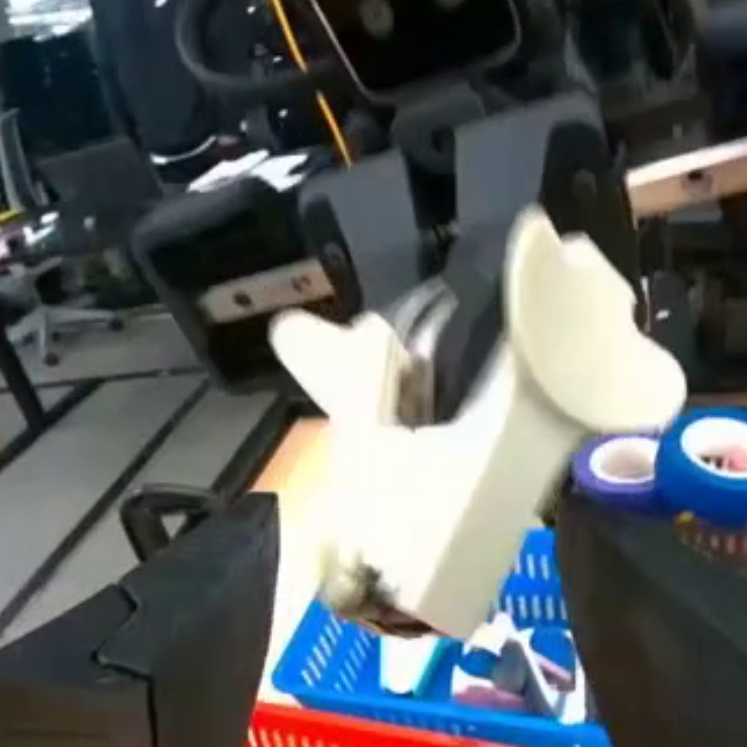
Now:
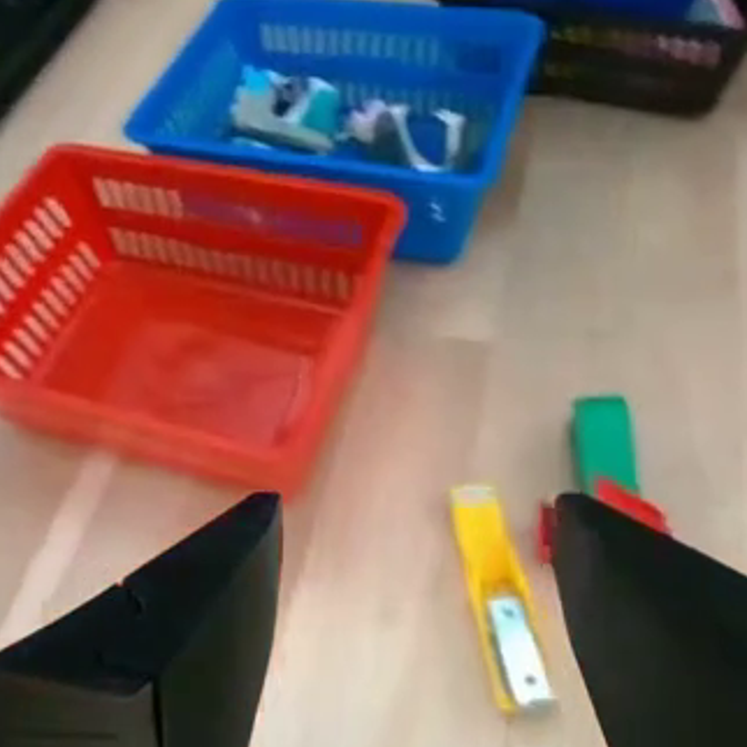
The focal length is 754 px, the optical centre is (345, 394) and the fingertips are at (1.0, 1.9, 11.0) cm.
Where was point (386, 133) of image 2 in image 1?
[516, 660]
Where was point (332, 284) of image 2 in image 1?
out of view
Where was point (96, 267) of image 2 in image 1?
out of view
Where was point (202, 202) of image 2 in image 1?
out of view
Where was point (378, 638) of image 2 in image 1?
out of view
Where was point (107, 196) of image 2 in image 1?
[257, 741]
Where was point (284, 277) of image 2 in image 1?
out of view
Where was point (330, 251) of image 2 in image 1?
out of view
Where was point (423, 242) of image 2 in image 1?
out of view
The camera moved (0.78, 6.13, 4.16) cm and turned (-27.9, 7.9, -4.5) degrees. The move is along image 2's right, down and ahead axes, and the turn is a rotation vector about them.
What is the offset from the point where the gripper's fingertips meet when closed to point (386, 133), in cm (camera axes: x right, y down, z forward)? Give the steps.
Match in image 1: (516, 660)
Lens distortion: small
Corrected for the turn = (516, 660) rotated by (27.9, -7.9, 4.5) degrees = (396, 288)
Shift in y = 288 - 133 = 155 px
Pixels from centre = 288 - 394 = -106 px
Depth = (focal length · move down - pixels from centre · move ahead) / shift = (754 · 6.13 - (-106) · 4.16) / 155 = (4622.02 - (-440.96)) / 155 = 5062.98 / 155 = 32.7 cm
Right of the camera = (x - centre x) · depth / focal length = (386 - 345) · 32.7 / 754 = 1.8 cm
Down from the camera = (y - centre y) · depth / focal length = (133 - 394) · 32.7 / 754 = -11.3 cm
From the fingertips = (right, down, depth) - fingertips = (1.8, -11.3, 32.7) - (1.0, 1.9, 11.0) = (0.8, -13.2, 21.7) cm
Would the fingertips close on that exact spot? no
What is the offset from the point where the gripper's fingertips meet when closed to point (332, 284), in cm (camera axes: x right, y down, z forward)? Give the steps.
Match in image 1: out of view, so can't triangulate
Estimated depth ≈ 30.5 cm
Right of the camera = (x - centre x) · depth / focal length = (332 - 345) · 30.5 / 754 = -0.5 cm
Down from the camera = (y - centre y) · depth / focal length = (284 - 394) · 30.5 / 754 = -4.4 cm
From the fingertips = (right, down, depth) - fingertips = (-0.5, -4.4, 30.5) - (1.0, 1.9, 11.0) = (-1.5, -6.3, 19.5) cm
Would the fingertips close on that exact spot? no
